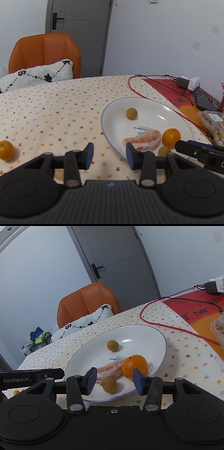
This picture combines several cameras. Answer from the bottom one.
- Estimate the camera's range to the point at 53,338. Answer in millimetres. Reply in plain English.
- I'd estimate 854 millimetres.
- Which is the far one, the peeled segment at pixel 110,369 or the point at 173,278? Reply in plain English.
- It's the point at 173,278.
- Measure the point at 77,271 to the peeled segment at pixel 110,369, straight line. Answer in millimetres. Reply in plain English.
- 1802 millimetres or so.
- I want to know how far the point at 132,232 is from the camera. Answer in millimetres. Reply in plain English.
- About 1363 millimetres.
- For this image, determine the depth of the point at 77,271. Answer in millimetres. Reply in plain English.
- 1625 millimetres from the camera.
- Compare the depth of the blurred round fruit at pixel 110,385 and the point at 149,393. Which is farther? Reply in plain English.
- The blurred round fruit at pixel 110,385 is the farther one.
